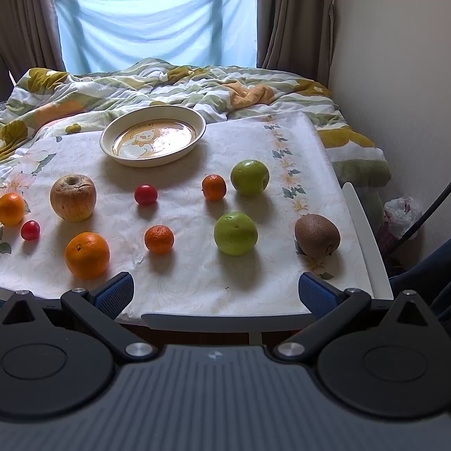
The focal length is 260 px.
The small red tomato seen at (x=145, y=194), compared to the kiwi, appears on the left side in the image.
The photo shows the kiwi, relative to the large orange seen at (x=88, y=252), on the right.
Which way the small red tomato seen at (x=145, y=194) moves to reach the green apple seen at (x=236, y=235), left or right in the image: right.
